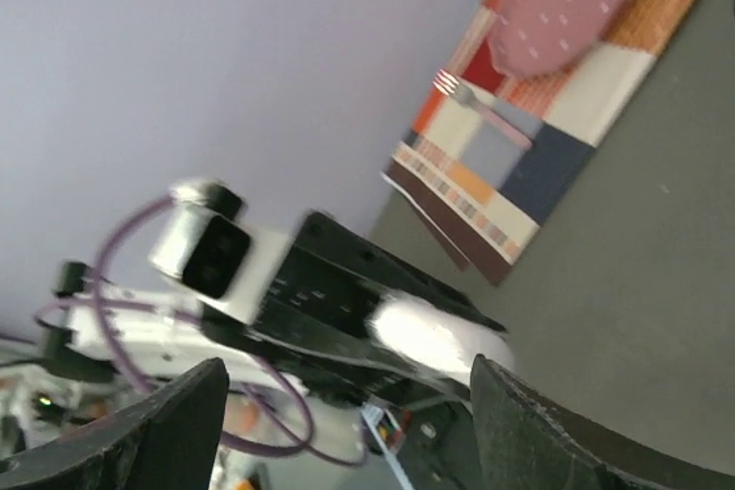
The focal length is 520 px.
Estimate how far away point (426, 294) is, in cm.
24.3
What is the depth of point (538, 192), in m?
0.558
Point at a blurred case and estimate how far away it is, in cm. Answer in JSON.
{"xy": [435, 340], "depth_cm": 21.1}
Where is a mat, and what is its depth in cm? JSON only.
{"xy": [534, 175], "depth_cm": 56.8}
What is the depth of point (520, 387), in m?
0.117
